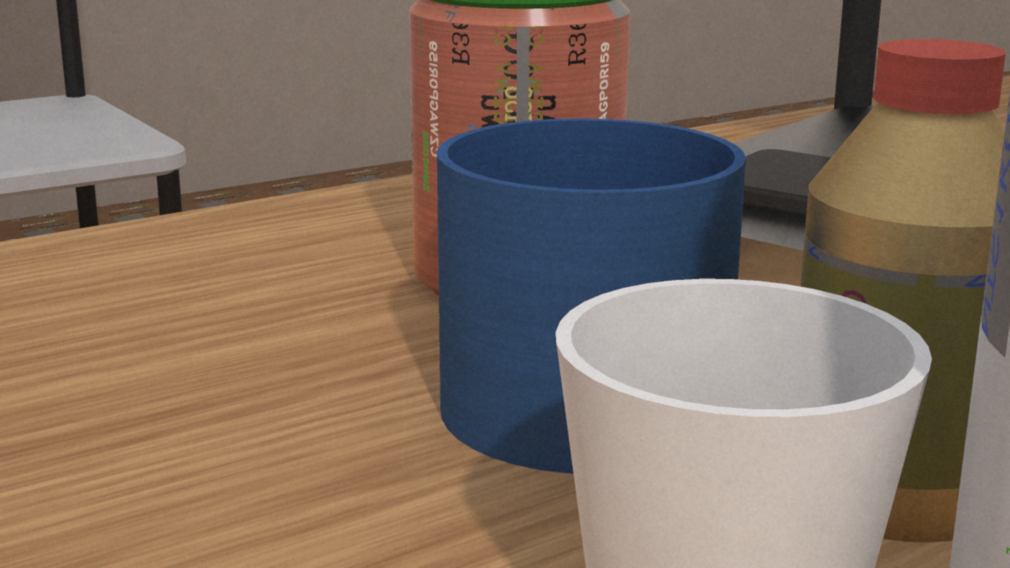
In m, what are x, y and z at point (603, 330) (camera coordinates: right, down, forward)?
(0.021, 0.010, 0.289)

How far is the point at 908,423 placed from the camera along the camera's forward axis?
0.825 feet

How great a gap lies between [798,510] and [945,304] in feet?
0.344

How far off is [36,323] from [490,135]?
18.7cm

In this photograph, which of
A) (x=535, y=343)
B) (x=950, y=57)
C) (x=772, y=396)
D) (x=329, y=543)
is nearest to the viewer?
(x=772, y=396)

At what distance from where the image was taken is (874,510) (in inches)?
10.01

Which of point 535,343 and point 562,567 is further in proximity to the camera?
point 535,343

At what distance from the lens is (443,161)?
15.24 inches

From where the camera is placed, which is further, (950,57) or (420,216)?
(420,216)

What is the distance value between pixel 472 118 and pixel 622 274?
0.133 m

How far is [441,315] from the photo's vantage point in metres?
0.405

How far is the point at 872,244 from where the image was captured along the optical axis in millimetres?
329

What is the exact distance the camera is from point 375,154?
3.461 meters

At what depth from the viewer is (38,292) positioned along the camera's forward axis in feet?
1.720

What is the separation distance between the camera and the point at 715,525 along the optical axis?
0.246m

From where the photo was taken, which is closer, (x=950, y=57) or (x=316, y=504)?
(x=950, y=57)

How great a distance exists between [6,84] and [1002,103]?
2.497m

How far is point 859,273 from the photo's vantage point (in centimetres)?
33.4

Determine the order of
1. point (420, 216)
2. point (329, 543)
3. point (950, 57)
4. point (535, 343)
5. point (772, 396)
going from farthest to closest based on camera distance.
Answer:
1. point (420, 216)
2. point (535, 343)
3. point (329, 543)
4. point (950, 57)
5. point (772, 396)

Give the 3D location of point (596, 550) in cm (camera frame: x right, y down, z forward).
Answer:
(1.8, 5.2, 26.9)

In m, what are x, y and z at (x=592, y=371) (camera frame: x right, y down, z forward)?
(0.016, 0.016, 0.252)

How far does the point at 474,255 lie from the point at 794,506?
6.08 inches

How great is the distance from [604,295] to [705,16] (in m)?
3.749
